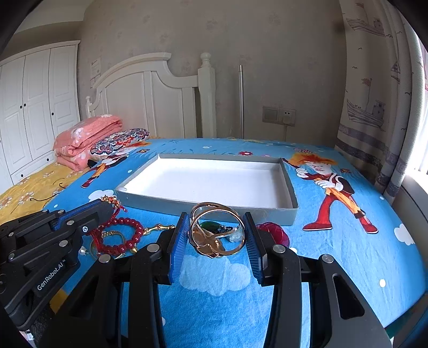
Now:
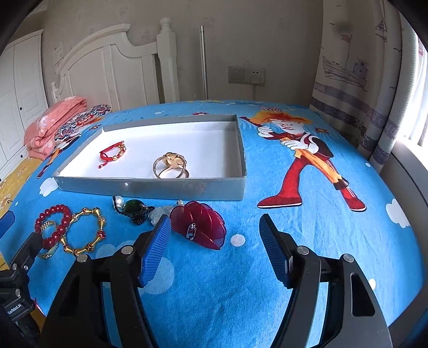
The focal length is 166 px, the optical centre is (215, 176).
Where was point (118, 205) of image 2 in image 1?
[196, 224]
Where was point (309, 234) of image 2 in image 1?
[337, 248]
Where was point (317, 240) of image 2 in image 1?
[343, 251]
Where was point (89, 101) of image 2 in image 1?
[124, 122]
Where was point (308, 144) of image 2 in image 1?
[335, 184]
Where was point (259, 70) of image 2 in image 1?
[290, 111]
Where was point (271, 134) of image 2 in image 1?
[306, 175]
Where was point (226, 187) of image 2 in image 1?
[284, 215]
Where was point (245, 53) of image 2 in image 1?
[278, 94]
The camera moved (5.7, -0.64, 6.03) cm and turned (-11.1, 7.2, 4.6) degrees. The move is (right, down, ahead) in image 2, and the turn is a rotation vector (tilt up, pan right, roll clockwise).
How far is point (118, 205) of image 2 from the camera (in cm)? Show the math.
In image 1: (196, 224)
Lens distortion: too large to triangulate
Estimated depth ≈ 15.7 cm
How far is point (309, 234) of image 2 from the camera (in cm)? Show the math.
In image 1: (337, 248)
Lens distortion: too large to triangulate
Estimated depth ≈ 13.2 cm
